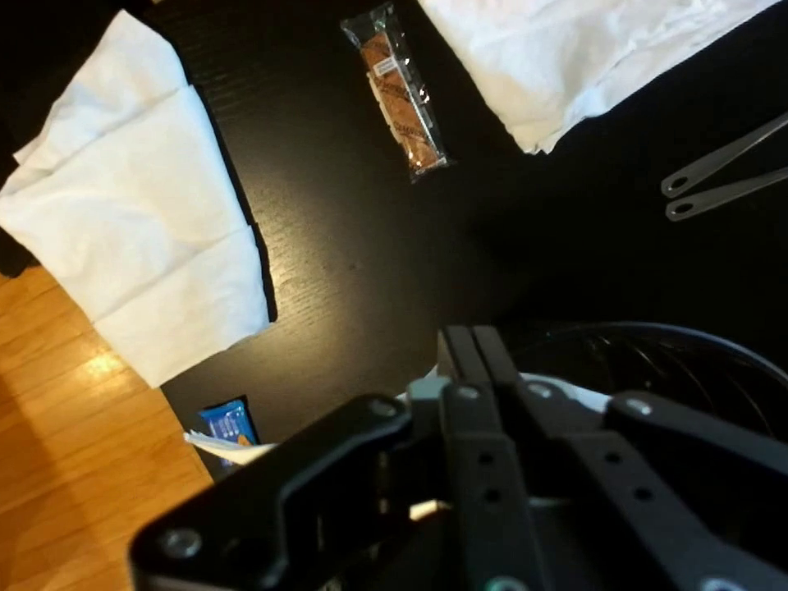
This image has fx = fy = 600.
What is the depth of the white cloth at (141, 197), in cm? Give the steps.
Actual span ≈ 28.9 cm
Opposite edges: (54, 104), (264, 326)
Span in pixels = √((264 - 54)² + (326 - 104)²) = 306 px
Depth = focal length × actual span / span in pixels = 600 × 28.9 / 306 = 56.7 cm
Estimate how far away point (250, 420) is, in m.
0.648
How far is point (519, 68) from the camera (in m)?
0.526
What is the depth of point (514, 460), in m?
0.099
